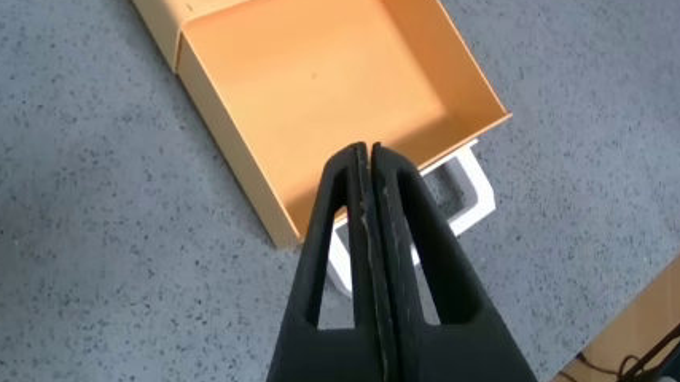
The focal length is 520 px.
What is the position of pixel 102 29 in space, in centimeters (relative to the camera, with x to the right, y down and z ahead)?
(-17.0, -11.6, 36.2)

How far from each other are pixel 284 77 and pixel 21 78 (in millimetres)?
182

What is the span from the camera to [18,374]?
0.296 m

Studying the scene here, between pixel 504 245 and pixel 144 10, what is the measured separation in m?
0.335

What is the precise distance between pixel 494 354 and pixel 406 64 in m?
0.392

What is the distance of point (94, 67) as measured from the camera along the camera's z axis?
353 millimetres

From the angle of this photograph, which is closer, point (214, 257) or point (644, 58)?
point (214, 257)

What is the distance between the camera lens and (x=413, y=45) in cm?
43.5

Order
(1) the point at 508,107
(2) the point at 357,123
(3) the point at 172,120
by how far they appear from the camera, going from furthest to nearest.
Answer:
(1) the point at 508,107 → (2) the point at 357,123 → (3) the point at 172,120

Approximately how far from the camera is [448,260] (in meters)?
0.093

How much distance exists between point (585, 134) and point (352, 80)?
0.243 m

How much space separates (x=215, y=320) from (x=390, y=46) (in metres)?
0.266

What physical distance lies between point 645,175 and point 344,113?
12.69 inches

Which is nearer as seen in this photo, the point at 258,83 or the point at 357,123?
the point at 258,83

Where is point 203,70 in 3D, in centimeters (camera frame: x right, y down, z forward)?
(-8.6, -7.5, 31.9)

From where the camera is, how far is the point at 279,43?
0.402m

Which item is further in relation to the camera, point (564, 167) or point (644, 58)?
point (644, 58)

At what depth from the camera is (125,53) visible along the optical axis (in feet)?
1.191

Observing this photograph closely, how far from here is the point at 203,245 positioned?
0.351 m

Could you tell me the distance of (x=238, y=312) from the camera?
0.349m

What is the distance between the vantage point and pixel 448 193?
431mm

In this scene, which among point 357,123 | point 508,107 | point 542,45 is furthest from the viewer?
point 542,45

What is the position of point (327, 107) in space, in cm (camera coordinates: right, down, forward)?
(-1.0, -6.6, 40.8)
